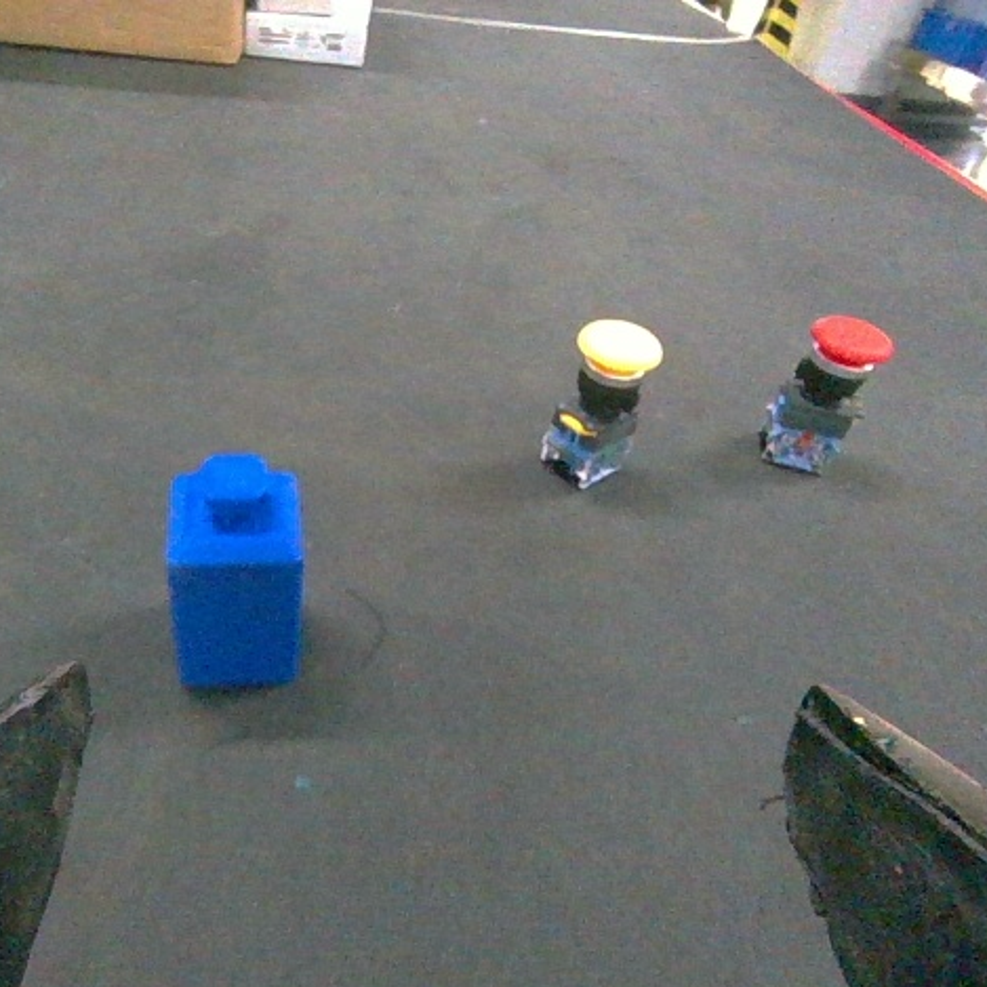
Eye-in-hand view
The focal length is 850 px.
- width of the blue bin near x=236, y=552 in scene: 4.4 centimeters
- camera depth of the blue bin near x=236, y=552: 28.6 centimeters
